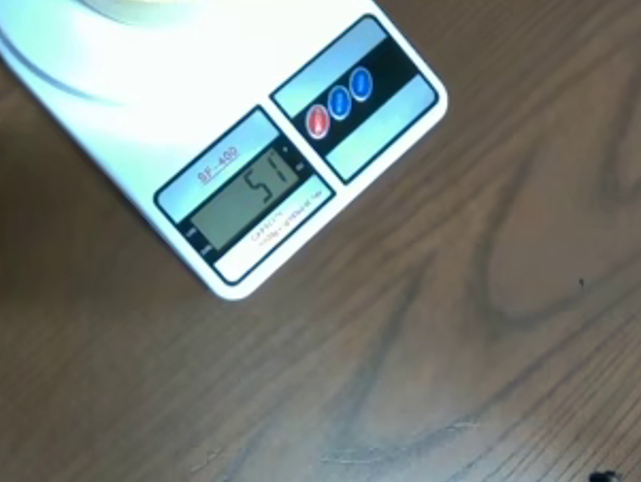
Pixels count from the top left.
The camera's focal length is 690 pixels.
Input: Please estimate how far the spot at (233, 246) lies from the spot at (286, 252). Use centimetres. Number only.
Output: 2.5
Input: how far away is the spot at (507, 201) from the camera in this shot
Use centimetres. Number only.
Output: 36.5
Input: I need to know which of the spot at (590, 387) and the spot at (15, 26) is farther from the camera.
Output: spot at (590, 387)
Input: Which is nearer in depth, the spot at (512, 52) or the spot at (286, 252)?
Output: spot at (286, 252)
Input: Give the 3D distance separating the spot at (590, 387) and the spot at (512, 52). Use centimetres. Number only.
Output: 17.7
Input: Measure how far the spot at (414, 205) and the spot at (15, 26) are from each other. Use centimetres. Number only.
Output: 20.3
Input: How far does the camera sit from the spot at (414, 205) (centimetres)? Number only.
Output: 35.5
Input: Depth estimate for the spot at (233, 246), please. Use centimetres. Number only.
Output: 31.4
